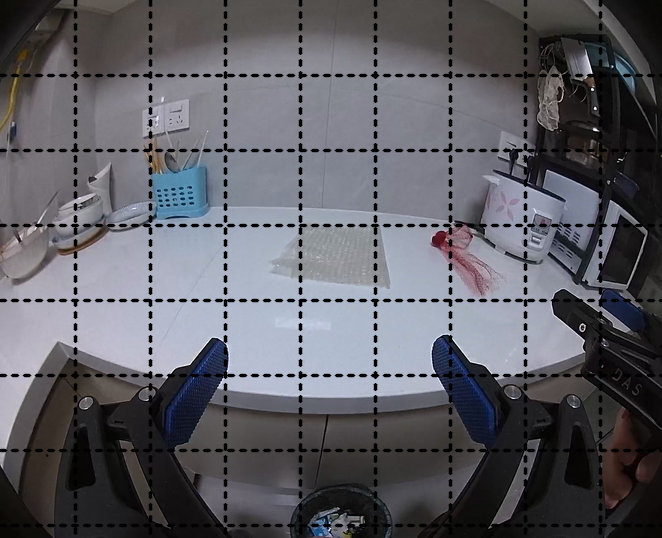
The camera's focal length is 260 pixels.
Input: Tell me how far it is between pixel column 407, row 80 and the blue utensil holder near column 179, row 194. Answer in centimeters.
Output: Best guess: 66.3 cm.
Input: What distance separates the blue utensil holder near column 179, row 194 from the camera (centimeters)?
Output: 56.0 cm.
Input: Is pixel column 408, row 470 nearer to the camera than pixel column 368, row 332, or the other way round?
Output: Pixel column 368, row 332 is nearer.
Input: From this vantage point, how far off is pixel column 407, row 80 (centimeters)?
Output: It's about 49.3 cm away.
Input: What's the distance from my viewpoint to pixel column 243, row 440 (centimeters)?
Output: I'd estimate 33.8 cm.
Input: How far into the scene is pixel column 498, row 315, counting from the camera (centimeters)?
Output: Its depth is about 34.0 cm.
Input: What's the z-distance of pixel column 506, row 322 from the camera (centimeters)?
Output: That's 32.4 cm.
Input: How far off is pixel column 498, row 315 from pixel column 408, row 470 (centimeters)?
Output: It's about 49.8 cm.
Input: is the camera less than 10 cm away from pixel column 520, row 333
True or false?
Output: false
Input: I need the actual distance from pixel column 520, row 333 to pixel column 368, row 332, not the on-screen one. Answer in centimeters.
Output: Roughly 24.7 cm.
